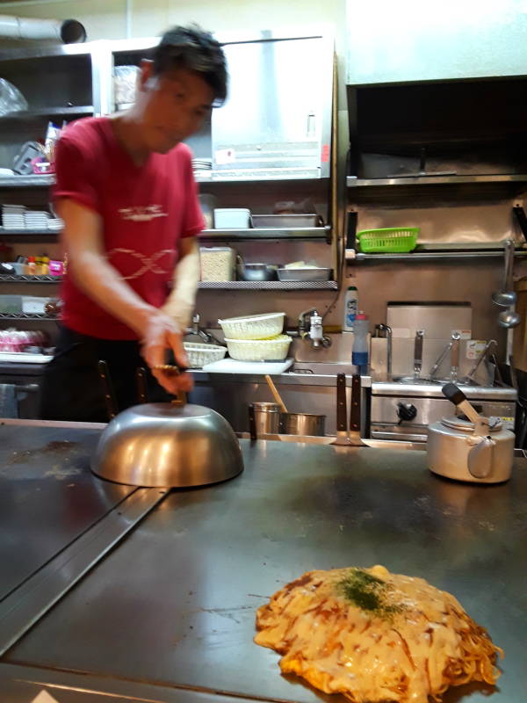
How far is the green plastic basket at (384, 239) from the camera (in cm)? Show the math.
Edge pixels: (356, 240), (418, 240)
True size ≈ 35.0 cm
Apparent size = 418 - 356 = 62 px
Focal length ≈ 490 px
Distance = focal length · true size / apparent size = 490 · 35.0 / 62 = 276.6 cm
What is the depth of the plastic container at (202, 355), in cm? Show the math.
Edge pixels: (184, 349), (226, 352)
True size ≈ 24.4 cm
Apparent size = √((226 - 184)² + (352 - 349)²) = 42 px
Distance = focal length · true size / apparent size = 490 · 24.4 / 42 = 284.7 cm
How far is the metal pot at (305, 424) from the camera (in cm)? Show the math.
Edge pixels: (280, 423), (325, 425)
True size ≈ 14.7 cm
Apparent size = √((325 - 280)² + (425 - 423)²) = 45 px
Distance = focal length · true size / apparent size = 490 · 14.7 / 45 = 160.1 cm
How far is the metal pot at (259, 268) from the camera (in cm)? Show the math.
Edge pixels: (236, 267), (277, 277)
True size ≈ 24.7 cm
Apparent size = √((277 - 236)² + (277 - 267)²) = 42 px
Distance = focal length · true size / apparent size = 490 · 24.7 / 42 = 288.2 cm
